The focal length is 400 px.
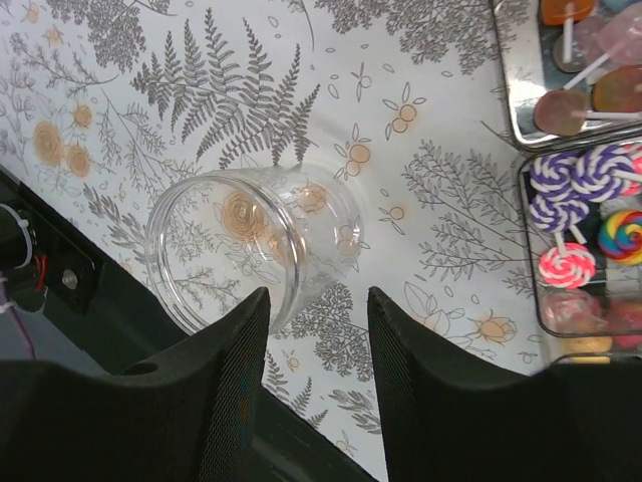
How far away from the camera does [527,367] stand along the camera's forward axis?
0.23 meters

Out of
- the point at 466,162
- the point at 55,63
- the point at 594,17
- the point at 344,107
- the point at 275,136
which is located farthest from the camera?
the point at 55,63

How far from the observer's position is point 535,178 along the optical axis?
20.1cm

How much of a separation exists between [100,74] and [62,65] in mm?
45

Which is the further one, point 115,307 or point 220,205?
point 115,307

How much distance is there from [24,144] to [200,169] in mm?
209

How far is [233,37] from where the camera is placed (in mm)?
258

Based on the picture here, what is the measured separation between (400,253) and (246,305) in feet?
0.47

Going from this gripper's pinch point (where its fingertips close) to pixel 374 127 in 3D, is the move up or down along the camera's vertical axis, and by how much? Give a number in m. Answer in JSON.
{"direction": "up", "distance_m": 0.090}

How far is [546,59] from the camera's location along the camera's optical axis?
0.631 feet

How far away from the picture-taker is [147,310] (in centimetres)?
35.2

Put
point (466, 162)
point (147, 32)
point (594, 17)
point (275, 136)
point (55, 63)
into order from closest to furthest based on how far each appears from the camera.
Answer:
point (594, 17)
point (466, 162)
point (275, 136)
point (147, 32)
point (55, 63)

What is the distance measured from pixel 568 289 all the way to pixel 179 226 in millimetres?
269

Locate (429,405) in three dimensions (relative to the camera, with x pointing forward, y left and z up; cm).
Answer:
(6.2, -1.7, -2.5)

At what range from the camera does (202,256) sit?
31.2 cm

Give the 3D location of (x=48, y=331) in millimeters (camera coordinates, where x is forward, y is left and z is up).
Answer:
(424, 297, -94)

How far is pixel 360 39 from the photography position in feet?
0.74

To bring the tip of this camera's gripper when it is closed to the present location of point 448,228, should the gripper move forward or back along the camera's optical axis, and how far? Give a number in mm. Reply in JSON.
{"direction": "forward", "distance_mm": 82}

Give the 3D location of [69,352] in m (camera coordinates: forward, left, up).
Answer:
(0.417, 0.269, -0.115)

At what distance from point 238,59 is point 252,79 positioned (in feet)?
0.06

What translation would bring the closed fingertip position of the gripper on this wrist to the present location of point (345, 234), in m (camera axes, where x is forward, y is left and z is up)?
(0.109, -0.017, 0.026)

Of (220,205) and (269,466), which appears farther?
(269,466)

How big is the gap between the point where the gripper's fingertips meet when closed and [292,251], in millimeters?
31

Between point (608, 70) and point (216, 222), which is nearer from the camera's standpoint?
point (608, 70)

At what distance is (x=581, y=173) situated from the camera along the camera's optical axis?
7.35 inches

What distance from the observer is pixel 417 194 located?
0.767 feet

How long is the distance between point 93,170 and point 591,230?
36.7 cm
